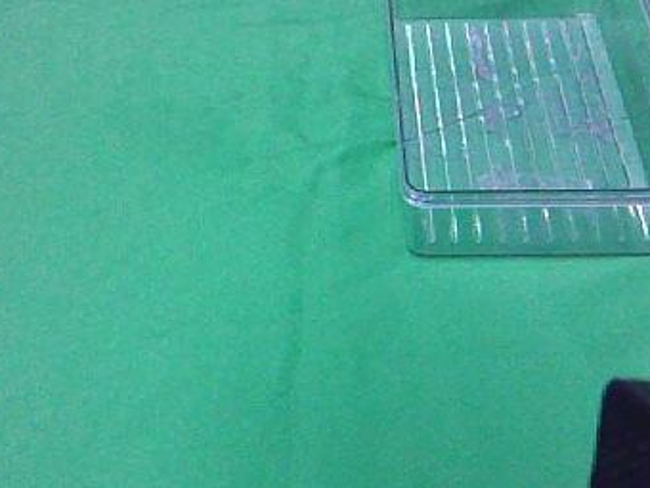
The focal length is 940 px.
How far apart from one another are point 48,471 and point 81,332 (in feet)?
0.214

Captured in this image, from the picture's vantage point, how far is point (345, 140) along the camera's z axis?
48.9cm

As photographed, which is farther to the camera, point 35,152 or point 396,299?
point 35,152

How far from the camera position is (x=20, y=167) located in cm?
47.7

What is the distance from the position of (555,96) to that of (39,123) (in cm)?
27.6

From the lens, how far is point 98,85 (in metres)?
0.516

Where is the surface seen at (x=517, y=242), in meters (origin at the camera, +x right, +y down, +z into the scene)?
(0.087, -0.001, 0.437)

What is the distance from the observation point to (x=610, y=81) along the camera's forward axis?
1.689 feet

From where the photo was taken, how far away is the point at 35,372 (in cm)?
40.4

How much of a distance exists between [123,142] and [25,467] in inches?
7.15

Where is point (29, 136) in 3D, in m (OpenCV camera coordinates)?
(-0.156, -0.057, 0.491)

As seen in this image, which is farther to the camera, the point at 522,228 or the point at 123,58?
the point at 123,58

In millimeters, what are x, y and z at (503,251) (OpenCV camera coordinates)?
(82, 3, 442)

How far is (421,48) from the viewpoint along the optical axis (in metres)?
0.534

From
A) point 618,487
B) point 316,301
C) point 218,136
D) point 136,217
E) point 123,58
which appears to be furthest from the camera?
point 123,58

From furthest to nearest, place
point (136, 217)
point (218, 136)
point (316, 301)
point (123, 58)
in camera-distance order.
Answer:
point (123, 58), point (218, 136), point (136, 217), point (316, 301)

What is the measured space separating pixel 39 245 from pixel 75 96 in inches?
4.09

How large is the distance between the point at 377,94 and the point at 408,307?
0.138m

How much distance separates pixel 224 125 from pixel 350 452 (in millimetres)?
195

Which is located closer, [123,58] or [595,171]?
[595,171]

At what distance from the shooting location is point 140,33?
0.543 meters

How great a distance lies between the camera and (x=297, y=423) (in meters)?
0.391

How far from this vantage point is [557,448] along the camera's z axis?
0.387 m
